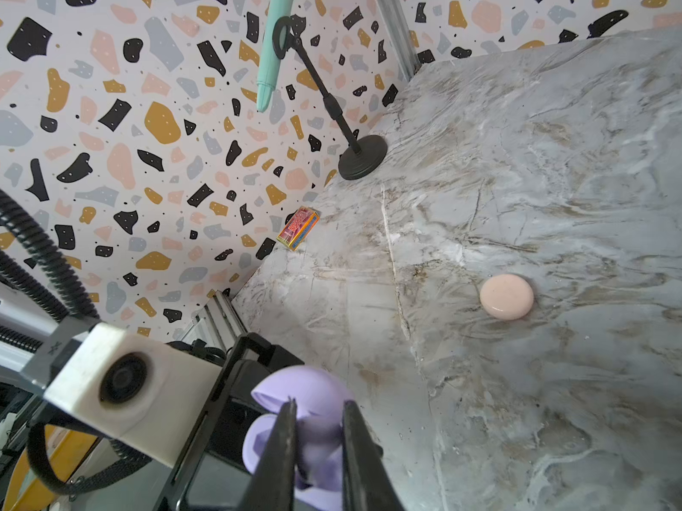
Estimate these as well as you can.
Q1. If you measured straight from pixel (x=530, y=137) to pixel (x=496, y=365) with a ruler, what would you get? No need to be exact.
A1. About 33cm apart.

Q2. How far does the camera sit from pixel (x=530, y=137)? No need to be exact.
A2. It's about 45cm away.

Q3. Say how far pixel (x=618, y=52) is from pixel (x=6, y=105). No need to be exact.
A3. Around 90cm, point to point.

Q4. From the camera's point of view, is pixel (x=496, y=365) or pixel (x=307, y=80) farther away?
A4. Pixel (x=307, y=80) is more distant.

Q5. Pixel (x=6, y=105) vs pixel (x=501, y=444): is the first one farther from the camera? (yes/no)
A5. Yes

Q6. Now find how far pixel (x=307, y=80) is from pixel (x=501, y=444). No need to be exact.
A6. It comes to 68cm.

Q7. Let me know the depth of pixel (x=636, y=124). No need to be exact.
A7. Close to 38cm.

Q8. please estimate depth for pixel (x=618, y=52)
No need to be exact.
A8. I'd estimate 45cm.

